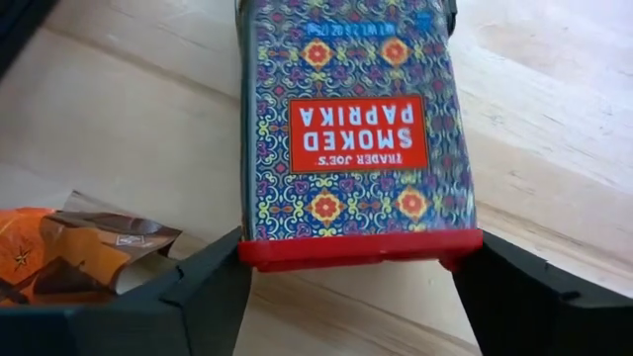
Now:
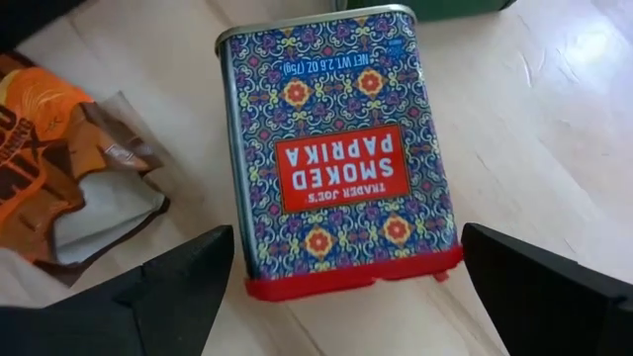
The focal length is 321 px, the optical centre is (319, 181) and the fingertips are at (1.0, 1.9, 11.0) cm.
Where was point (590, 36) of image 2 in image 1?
out of view
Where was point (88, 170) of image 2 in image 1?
[117, 268]
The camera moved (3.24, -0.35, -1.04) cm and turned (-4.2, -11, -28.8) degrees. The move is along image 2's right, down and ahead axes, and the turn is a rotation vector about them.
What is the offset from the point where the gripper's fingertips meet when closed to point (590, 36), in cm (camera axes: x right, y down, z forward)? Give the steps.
Same point in image 1: out of view, so can't triangulate
Estimated depth ≈ 14.7 cm
Right of the camera ≈ 12.6 cm
Down from the camera ≈ -6.7 cm
Offset = (right, down, depth) - fingertips = (12.6, -6.7, 14.7) - (1.0, 1.9, 11.0) = (11.6, -8.6, 3.7) cm
Would closing now pinch that exact spot? no
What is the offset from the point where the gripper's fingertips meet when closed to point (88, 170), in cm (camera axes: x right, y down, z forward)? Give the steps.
Same point in image 1: (117, 268)
Lens distortion: small
Corrected for the turn = (117, 268) rotated by (4.2, 11, 28.8) degrees = (184, 155)
Disparity in x = 184 - 88 = 96 px
Pixels from centre = 184 - 319 = -135 px
Depth = (focal length · move right - pixels from centre · move ahead) / disparity = (321 · 3.24 - (-135) · (-1.04)) / 96 = (1040.04 - 140.4) / 96 = 899.64 / 96 = 9.4 cm
Right of the camera = (x - centre x) · depth / focal length = (88 - 319) · 9.4 / 321 = -6.8 cm
Down from the camera = (y - centre y) · depth / focal length = (170 - 181) · 9.4 / 321 = -0.3 cm
Offset = (right, down, depth) - fingertips = (-6.8, -0.3, 9.4) - (1.0, 1.9, 11.0) = (-7.8, -2.2, -1.6) cm
Would closing now pinch that exact spot? no
